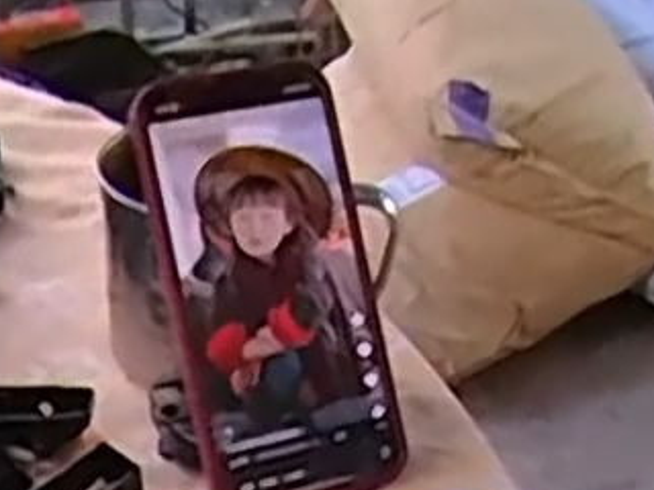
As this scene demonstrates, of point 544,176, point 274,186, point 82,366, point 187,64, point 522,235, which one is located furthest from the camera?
point 187,64

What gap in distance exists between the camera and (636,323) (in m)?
1.76

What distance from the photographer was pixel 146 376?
1.746 ft

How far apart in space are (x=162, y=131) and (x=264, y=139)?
0.04 m

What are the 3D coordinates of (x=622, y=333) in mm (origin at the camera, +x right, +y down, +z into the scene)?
(386, 117, 1776)

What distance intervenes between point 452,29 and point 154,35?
0.79m

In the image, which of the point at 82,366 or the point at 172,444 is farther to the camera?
the point at 82,366

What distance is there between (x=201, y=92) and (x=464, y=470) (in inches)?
6.81

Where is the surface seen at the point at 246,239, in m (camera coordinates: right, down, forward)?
(-0.029, -0.002, 0.480)

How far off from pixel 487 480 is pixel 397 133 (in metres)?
1.12

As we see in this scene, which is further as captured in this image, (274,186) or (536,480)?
(536,480)

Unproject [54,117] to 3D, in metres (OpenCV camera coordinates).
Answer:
(-0.143, -0.067, 0.704)

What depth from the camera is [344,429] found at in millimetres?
490

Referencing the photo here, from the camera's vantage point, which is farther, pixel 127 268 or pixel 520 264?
pixel 520 264

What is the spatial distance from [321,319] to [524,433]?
1.25 metres

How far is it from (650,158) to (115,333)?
1022 mm

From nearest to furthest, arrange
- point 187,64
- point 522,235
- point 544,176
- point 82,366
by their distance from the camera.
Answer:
point 82,366 → point 544,176 → point 522,235 → point 187,64

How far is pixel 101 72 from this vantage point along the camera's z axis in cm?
201.5

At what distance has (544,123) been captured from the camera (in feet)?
4.72

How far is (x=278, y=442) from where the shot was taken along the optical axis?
47.8 centimetres

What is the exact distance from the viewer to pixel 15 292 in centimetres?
58.4

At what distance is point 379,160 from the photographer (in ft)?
5.45

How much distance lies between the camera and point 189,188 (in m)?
0.47
